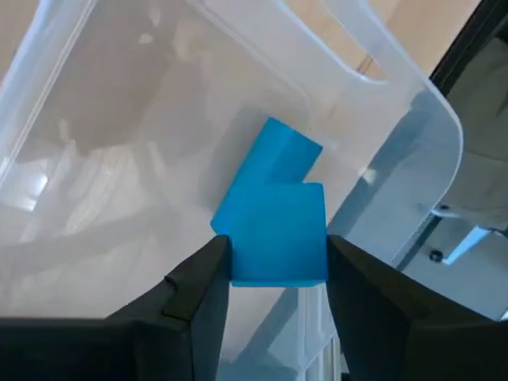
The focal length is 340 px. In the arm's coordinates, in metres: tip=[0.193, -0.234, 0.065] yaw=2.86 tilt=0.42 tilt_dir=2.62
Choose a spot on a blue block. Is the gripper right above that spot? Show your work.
Blue block: at (273, 222)
Going straight down, the gripper lands at: (280, 253)
Error right in the picture ≈ -0.002 m
Error up in the picture ≈ 0.012 m
Picture right, in the arm's axes = (cos(yaw), sin(yaw)) = (cos(2.86), sin(2.86)) = (-0.961, 0.278)
Picture up, in the arm's axes = (-sin(yaw), cos(yaw)) = (-0.278, -0.961)
Move = error right × picture right + error up × picture up = -0.002 × (-0.961, 0.278) + 0.012 × (-0.278, -0.961) = (-0.001, -0.012) m
Target = tip + move = (0.193, -0.234) + (-0.001, -0.012) = (0.192, -0.246) m
Distance to move = √((-0.001)² + (-0.012)²) = 0.012 m
Lined up (within 0.02 m)? 0.012 < 0.02, so yes
